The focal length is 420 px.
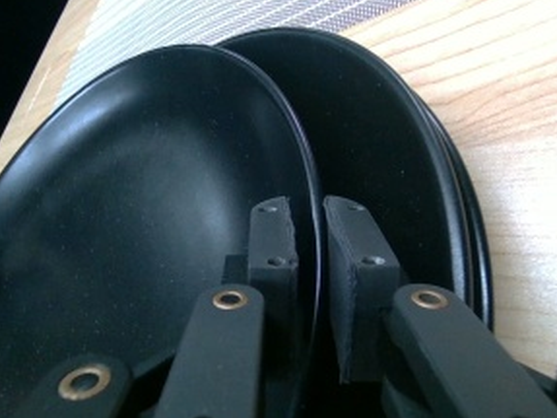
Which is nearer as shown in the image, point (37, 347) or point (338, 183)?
point (338, 183)

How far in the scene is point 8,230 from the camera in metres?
0.22

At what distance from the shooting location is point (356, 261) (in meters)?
0.07

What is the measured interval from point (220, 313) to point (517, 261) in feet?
0.28

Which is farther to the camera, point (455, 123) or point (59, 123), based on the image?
point (59, 123)

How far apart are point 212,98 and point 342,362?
0.397ft

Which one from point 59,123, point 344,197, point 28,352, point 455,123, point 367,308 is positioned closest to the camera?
point 367,308

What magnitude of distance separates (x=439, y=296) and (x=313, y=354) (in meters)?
0.03

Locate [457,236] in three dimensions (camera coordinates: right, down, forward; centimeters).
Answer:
(3.5, 0.5, 8.2)

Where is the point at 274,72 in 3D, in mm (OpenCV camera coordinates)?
(-1, -49, 151)

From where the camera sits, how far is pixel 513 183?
0.394ft

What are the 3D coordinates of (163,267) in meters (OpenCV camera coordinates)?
(-0.047, 0.024, 0.173)

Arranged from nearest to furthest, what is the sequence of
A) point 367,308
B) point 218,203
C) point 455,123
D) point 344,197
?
point 367,308 < point 344,197 < point 455,123 < point 218,203

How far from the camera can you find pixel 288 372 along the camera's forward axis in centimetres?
8.3

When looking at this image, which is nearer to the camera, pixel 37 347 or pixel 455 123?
pixel 455 123

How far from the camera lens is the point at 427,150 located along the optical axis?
0.09 metres

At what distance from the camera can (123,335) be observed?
17.8cm

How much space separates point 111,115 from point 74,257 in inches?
2.88

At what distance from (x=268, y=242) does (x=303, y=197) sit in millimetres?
25

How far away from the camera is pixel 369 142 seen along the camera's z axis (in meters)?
0.10

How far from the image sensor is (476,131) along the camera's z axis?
0.436 ft

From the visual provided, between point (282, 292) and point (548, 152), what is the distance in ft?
0.30

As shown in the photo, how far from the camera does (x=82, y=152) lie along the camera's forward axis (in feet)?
0.71
